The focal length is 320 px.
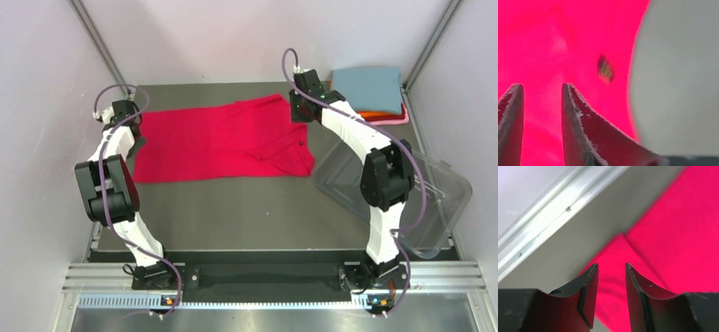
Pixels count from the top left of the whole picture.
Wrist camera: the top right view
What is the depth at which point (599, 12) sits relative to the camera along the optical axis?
261 mm

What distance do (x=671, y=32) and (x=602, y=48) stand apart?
57mm

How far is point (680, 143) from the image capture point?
29.5 centimetres

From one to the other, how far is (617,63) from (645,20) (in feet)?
0.14

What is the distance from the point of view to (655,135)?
293 millimetres

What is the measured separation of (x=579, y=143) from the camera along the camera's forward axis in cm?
8.4

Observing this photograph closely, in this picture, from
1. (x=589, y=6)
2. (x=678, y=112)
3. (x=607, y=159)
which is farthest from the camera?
(x=678, y=112)

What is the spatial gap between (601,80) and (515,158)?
0.563ft

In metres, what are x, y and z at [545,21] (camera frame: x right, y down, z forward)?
(-0.051, -0.050, 0.259)

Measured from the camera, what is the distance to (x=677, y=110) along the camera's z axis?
0.29 metres

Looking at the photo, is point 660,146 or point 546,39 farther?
point 660,146

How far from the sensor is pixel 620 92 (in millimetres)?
280

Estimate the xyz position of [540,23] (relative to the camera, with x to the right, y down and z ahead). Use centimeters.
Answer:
(-5.6, -4.9, 25.8)

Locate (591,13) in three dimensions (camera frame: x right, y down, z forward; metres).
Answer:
(-0.014, -0.056, 0.260)

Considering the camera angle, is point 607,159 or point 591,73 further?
point 591,73

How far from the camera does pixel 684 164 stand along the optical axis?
0.04 meters

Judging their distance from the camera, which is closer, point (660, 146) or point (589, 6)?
point (589, 6)

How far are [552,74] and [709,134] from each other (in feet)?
0.46

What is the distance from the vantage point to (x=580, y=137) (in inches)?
3.46

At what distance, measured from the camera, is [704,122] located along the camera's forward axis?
0.29m

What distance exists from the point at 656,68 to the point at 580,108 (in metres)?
0.17

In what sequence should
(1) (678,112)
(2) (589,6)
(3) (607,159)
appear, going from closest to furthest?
(3) (607,159) → (2) (589,6) → (1) (678,112)

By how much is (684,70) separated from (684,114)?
0.04m
